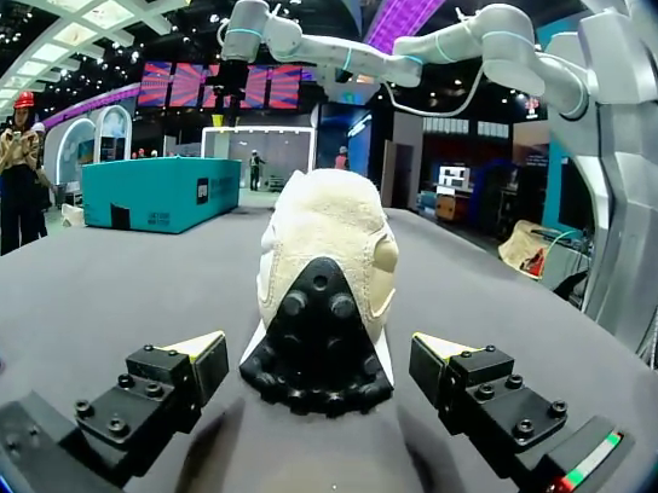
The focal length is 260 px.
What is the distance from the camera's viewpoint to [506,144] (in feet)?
12.64

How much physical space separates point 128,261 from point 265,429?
30.2 centimetres

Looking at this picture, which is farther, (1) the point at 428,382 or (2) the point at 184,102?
(2) the point at 184,102

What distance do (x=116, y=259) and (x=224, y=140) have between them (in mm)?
6481

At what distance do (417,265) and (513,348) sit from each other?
20.7 cm

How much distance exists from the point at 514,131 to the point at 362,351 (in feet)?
17.95

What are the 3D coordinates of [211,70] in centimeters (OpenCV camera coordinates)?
(-262.3, -388.5, 423.0)

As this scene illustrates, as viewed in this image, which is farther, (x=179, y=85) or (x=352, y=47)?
(x=179, y=85)

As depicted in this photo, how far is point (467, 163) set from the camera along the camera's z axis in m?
4.89

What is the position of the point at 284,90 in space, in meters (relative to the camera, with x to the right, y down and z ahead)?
(-1.028, -3.605, 5.052)

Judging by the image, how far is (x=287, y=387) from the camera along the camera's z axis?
0.12 metres

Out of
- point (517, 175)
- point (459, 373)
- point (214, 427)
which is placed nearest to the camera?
point (459, 373)

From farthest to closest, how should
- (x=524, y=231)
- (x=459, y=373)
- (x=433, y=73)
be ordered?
(x=433, y=73)
(x=524, y=231)
(x=459, y=373)

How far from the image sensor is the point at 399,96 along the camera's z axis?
5914 millimetres

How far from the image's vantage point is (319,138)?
6.06 metres

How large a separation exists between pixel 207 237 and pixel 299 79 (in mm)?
6002

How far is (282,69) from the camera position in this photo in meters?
4.86

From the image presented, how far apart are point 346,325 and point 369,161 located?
252.57 inches

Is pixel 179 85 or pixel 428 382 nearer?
pixel 428 382

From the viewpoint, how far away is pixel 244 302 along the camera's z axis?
22.3 centimetres

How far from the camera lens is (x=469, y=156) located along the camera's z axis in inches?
189.53

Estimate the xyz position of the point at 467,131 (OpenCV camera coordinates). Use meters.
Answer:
(3.137, -2.627, 4.775)

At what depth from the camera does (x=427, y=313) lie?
0.23 m
